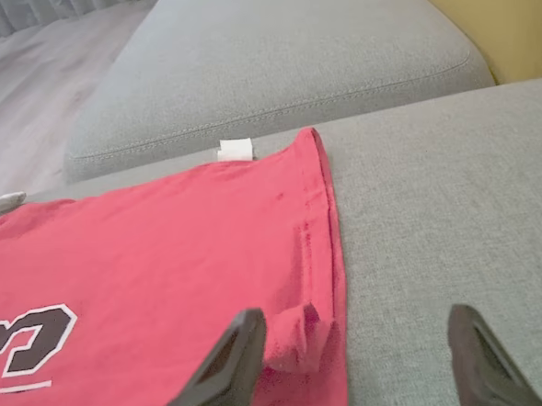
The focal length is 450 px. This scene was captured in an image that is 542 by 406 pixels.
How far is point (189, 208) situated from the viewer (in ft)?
1.048

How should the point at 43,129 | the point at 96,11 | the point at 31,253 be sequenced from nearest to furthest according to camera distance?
the point at 31,253
the point at 43,129
the point at 96,11

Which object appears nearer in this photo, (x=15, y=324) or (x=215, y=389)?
(x=215, y=389)

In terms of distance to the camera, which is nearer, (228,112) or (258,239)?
(258,239)

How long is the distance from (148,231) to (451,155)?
0.204 metres

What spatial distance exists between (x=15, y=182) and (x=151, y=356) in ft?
4.807

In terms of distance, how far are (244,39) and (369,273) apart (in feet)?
1.722

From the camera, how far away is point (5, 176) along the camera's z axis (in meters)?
1.557

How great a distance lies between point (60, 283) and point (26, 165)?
1459 mm

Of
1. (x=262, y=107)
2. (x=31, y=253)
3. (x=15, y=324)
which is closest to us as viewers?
(x=15, y=324)

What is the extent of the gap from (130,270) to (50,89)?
219.4 cm

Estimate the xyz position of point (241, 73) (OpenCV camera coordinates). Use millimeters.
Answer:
(-33, -156, 605)

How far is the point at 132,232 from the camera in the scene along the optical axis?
12.20 inches

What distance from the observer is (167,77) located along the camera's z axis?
2.140 ft

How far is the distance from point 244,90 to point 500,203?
15.45 inches

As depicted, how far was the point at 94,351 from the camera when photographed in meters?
0.229

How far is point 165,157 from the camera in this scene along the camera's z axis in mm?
574

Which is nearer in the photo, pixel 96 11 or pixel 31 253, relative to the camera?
pixel 31 253

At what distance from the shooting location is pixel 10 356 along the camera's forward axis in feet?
0.786

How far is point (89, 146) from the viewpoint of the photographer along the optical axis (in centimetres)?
60.1

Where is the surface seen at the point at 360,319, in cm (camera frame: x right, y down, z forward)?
(4.1, 5.4, 20.2)

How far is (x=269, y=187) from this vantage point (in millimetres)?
310

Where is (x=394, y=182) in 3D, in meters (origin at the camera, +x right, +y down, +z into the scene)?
(0.078, -0.014, 0.286)
